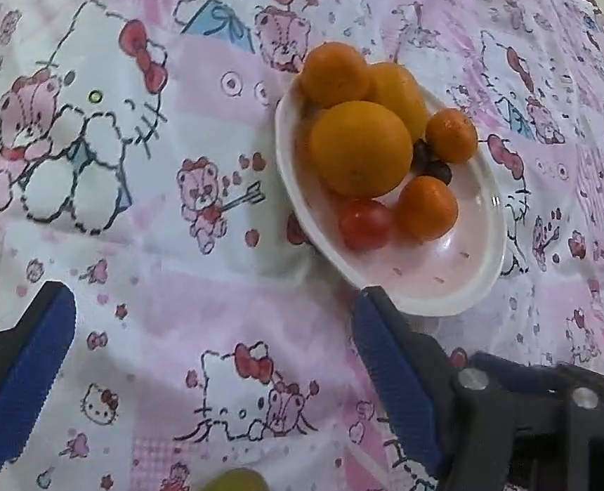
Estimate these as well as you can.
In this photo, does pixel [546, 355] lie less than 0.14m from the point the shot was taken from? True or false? false
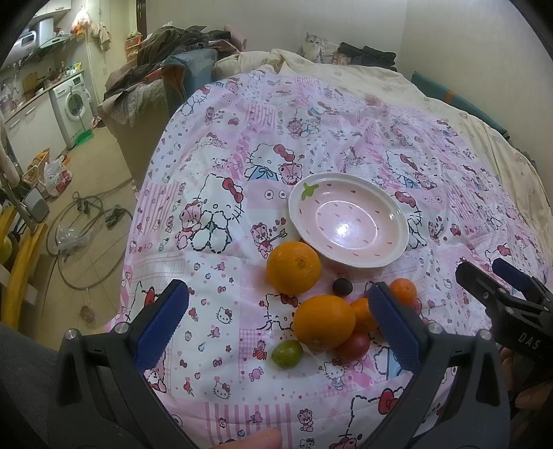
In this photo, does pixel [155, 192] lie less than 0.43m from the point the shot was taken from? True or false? true
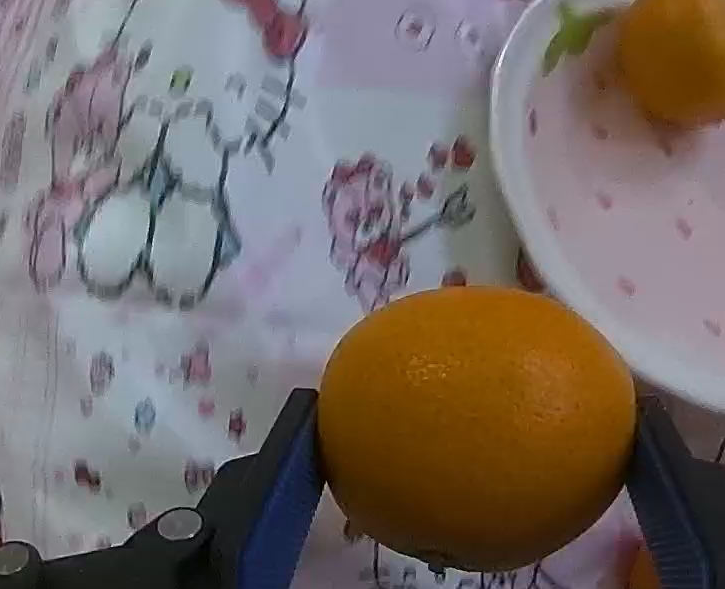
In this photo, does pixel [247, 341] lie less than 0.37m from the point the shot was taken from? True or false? true
